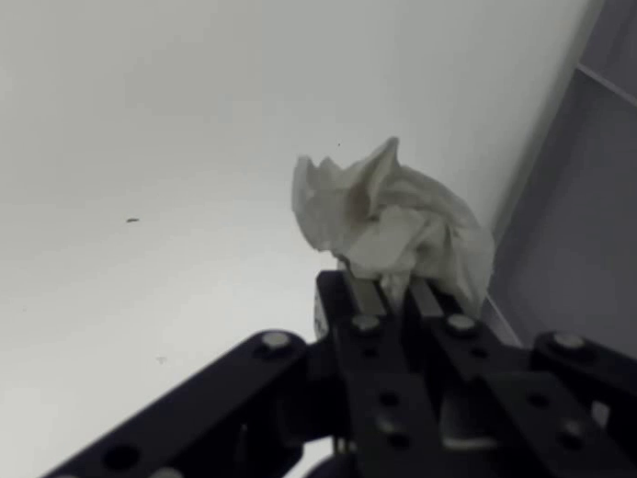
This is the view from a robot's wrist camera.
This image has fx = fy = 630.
Between pixel (396, 263) and pixel (79, 90), the nearer to the camera turns out to be pixel (396, 263).
The crumpled white tissue @ (403, 233) lies at roughly 15.6cm from the camera.
Ranking pixel (458, 178) and pixel (182, 139) by depth, the farther comes out as pixel (458, 178).
Depth-wise, of pixel (371, 75) and pixel (29, 445), the nearer is pixel (371, 75).
